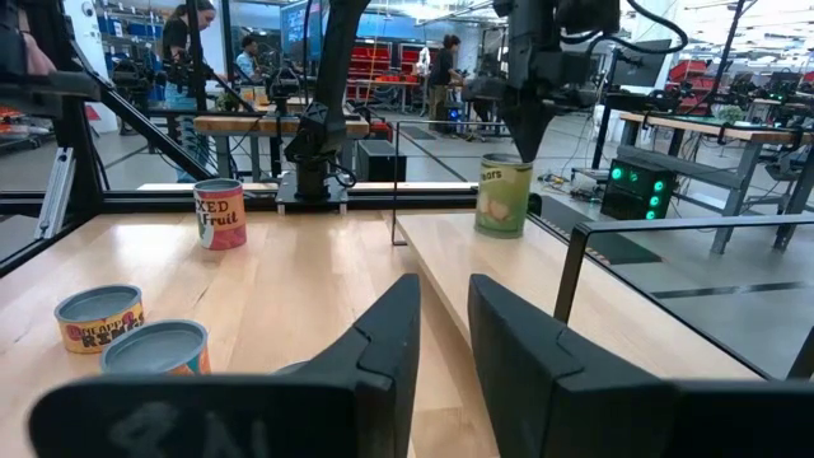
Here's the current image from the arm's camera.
Input: Suppose the green can @ [504, 169] is rotated so it points at the colourful can @ [162, 349]. Does it then point left or right in the camera's view?
Output: left
Input: If this photo were rotated a quarter turn counterclockwise, would the green can @ [504, 169] end up below or above the colourful can @ [162, 349]?
Output: above
Input: If each object's y is its pixel distance from the top edge of the image, which is farther from zero, the green can @ [504, 169] or the colourful can @ [162, 349]?
Output: the colourful can
